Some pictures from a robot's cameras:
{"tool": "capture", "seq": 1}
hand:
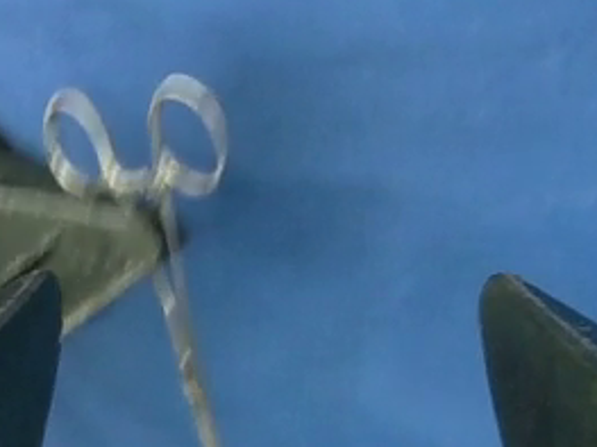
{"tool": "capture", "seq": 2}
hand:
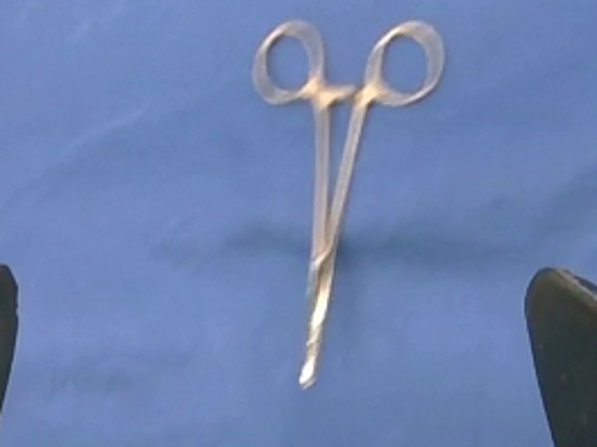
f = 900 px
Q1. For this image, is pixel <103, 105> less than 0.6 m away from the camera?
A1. Yes.

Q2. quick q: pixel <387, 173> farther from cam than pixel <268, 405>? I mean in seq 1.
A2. No.

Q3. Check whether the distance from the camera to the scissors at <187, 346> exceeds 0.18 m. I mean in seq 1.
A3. Yes.

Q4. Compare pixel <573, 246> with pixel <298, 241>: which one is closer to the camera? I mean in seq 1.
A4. Pixel <573, 246>.

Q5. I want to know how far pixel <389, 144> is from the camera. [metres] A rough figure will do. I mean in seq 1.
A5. Around 0.30 m.

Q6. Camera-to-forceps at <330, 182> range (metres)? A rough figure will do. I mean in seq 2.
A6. Around 0.32 m.

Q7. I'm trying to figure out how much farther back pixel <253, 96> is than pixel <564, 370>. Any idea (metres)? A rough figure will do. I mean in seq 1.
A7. Around 0.24 m.

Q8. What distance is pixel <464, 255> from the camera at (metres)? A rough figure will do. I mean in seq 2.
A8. Around 0.30 m.

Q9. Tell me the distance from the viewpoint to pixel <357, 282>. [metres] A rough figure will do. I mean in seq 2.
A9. Around 0.31 m.

